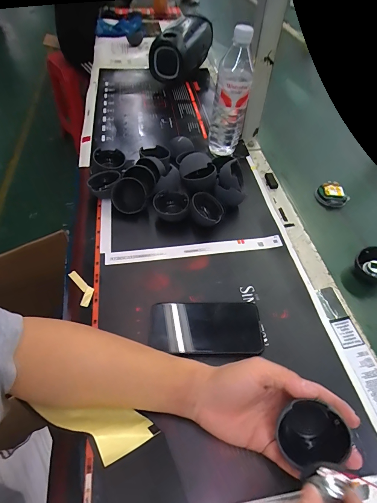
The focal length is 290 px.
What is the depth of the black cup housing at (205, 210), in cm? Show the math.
Edges: (206, 192), (206, 228)
Actual span across the line of sight: about 6.2 cm
Apparent span = 228 - 192 = 36 px
Depth = focal length * actual span / apparent span = 290 * 6.2 / 36 = 49.9 cm
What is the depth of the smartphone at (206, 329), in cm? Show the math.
Edges: (149, 329), (261, 329)
Actual span across the line of sight: about 15.0 cm
Apparent span = 261 - 149 = 112 px
Depth = focal length * actual span / apparent span = 290 * 15.0 / 112 = 38.8 cm
